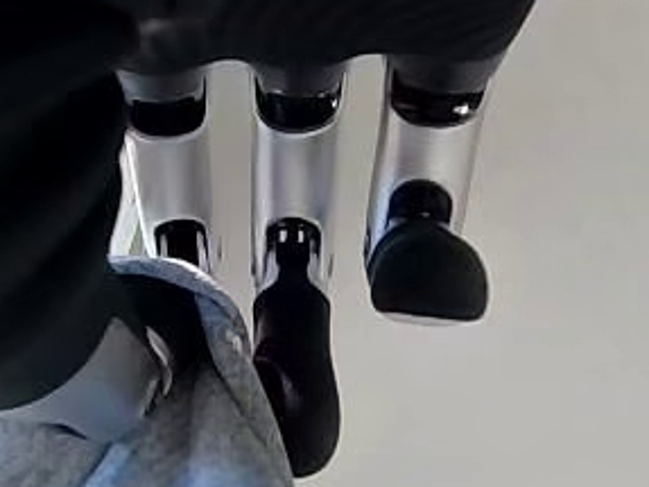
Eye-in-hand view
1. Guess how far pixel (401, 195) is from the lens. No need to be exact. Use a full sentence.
The distance from the camera to pixel (401, 195) is 15 cm.
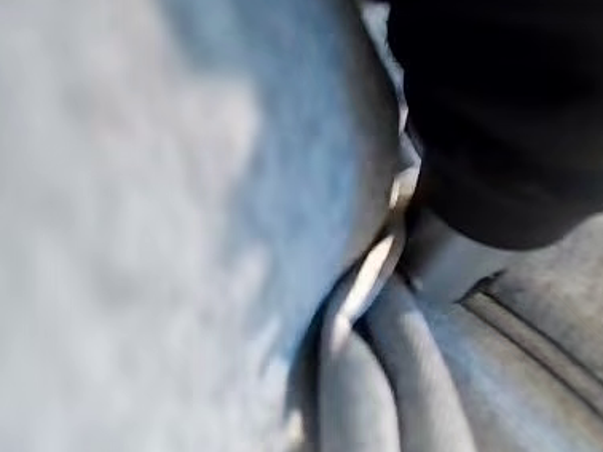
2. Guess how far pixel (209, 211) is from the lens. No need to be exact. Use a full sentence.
The distance from the camera to pixel (209, 211) is 6 cm.
